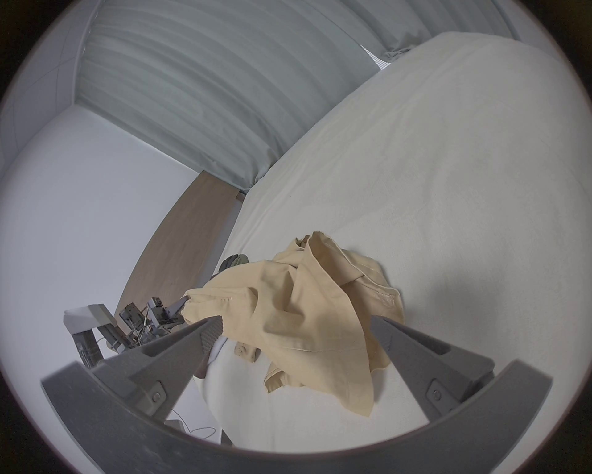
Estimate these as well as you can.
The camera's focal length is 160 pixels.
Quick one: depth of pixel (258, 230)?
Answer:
648mm.
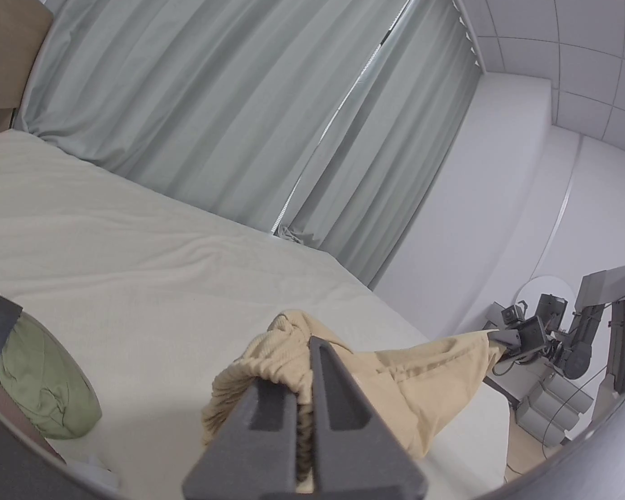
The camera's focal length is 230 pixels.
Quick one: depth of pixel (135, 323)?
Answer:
328mm.
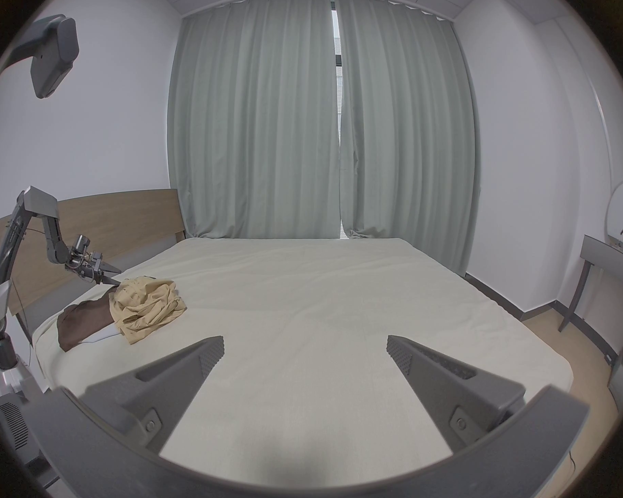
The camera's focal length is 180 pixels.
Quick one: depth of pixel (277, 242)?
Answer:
1353mm.
